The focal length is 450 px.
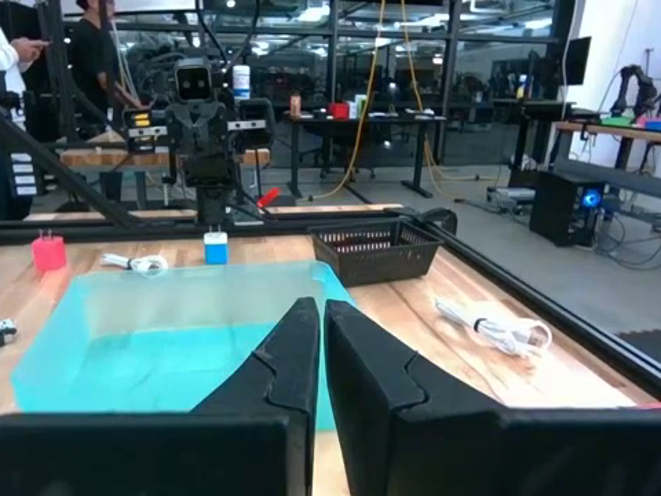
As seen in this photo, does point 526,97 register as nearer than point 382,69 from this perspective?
Yes

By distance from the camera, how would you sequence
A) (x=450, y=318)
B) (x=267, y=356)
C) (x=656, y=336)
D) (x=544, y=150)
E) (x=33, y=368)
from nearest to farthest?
(x=267, y=356)
(x=33, y=368)
(x=450, y=318)
(x=656, y=336)
(x=544, y=150)

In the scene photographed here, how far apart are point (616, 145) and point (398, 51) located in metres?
2.079

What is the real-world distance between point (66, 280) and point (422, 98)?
4545mm

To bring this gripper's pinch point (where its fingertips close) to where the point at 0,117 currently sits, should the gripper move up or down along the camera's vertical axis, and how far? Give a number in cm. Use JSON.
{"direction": "up", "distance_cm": 20.8}

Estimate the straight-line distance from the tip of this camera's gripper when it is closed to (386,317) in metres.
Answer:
0.414

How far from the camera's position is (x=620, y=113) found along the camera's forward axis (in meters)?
3.545

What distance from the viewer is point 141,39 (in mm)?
3511

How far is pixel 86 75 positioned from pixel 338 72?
108.62 inches

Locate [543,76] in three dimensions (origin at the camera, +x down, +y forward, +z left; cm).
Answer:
(-141.2, 385.4, -173.8)

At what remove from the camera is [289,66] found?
428.5 cm

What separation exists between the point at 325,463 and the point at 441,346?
19.8cm

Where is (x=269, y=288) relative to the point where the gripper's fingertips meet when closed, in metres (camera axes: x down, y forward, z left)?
(0.026, 0.369, 0.066)

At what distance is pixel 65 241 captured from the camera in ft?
2.232

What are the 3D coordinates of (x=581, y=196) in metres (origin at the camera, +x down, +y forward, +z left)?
(-0.351, 3.213, -1.694)

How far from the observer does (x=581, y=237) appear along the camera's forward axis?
130.42 inches

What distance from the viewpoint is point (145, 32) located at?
3510 mm

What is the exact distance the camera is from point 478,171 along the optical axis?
4.974m

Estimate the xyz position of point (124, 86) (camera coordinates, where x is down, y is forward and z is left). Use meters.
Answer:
(-0.815, 2.162, 1.036)

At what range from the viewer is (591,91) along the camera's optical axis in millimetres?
3908

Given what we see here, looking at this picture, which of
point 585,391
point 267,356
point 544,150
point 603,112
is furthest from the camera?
point 544,150

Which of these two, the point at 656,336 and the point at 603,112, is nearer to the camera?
the point at 656,336

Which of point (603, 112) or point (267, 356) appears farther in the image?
point (603, 112)

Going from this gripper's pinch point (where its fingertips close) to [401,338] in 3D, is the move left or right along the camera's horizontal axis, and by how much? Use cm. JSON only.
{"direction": "right", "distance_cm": 7.2}

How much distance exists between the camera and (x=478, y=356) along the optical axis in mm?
449

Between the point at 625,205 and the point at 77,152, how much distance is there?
3588 millimetres

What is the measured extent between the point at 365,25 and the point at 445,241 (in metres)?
4.219
